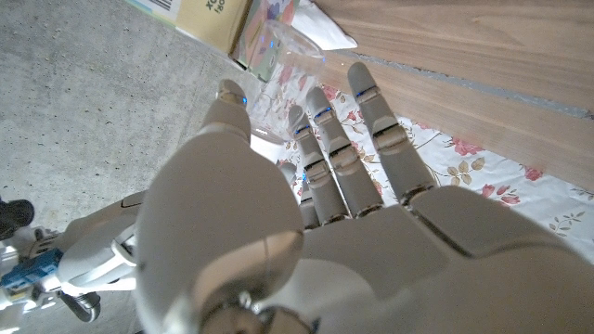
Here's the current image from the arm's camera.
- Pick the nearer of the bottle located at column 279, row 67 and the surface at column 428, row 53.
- The bottle located at column 279, row 67
